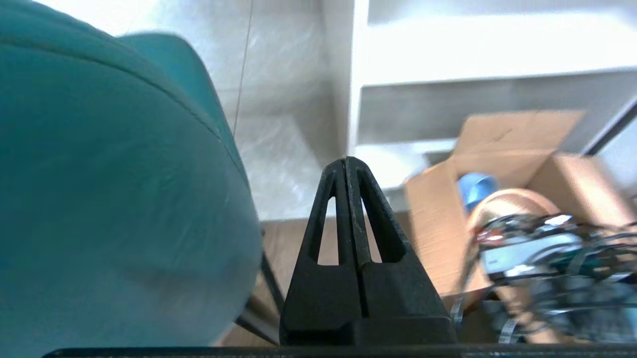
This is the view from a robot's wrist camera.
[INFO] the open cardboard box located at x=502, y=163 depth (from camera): 30.7 in
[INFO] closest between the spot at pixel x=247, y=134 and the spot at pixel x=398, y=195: the spot at pixel x=398, y=195
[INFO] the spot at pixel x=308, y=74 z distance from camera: 51.6 in
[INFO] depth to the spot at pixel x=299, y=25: 59.5 in
